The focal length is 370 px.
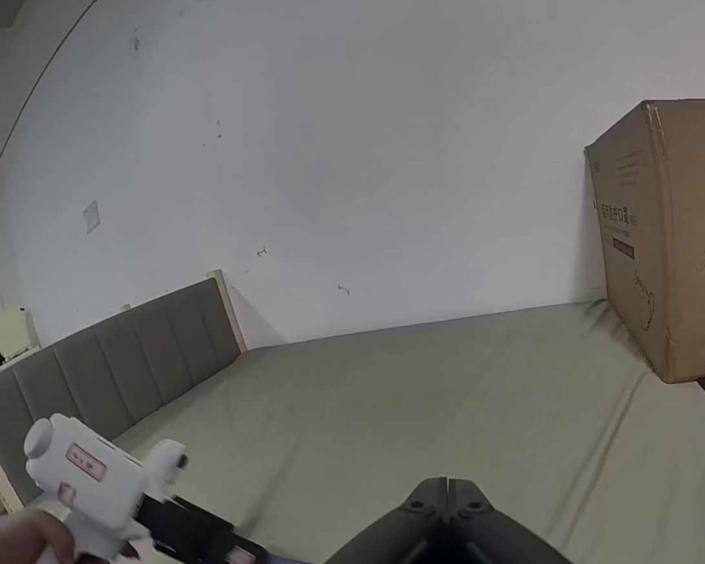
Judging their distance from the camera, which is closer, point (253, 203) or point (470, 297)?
point (470, 297)

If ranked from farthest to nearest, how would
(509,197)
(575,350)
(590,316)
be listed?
(509,197), (590,316), (575,350)

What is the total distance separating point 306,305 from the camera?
148.0 cm

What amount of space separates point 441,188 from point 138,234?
5.342 feet

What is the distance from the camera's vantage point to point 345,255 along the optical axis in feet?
4.464

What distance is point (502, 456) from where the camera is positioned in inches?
17.69

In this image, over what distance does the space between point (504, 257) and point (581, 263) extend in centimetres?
25.6

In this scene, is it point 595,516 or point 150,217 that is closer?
point 595,516

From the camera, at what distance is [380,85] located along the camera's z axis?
1.173 m

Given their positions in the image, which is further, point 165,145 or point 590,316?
point 165,145

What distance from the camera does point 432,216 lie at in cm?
119.5

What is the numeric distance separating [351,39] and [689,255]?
4.154ft

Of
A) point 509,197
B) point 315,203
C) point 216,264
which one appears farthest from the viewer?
point 216,264

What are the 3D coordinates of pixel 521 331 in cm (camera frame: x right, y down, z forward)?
(45.3, 13.0, 90.4)

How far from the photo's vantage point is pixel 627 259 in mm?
671

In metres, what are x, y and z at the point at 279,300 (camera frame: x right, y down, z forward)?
(-0.309, 0.071, 1.532)

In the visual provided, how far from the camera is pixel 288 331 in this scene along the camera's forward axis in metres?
1.548

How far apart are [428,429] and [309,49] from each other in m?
1.363

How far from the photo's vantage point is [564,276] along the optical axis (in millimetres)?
1043

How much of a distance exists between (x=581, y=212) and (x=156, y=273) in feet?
6.483

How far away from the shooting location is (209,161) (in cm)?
154.5

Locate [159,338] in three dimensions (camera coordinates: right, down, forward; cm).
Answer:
(-73.0, 18.3, 126.7)

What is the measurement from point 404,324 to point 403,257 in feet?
0.801
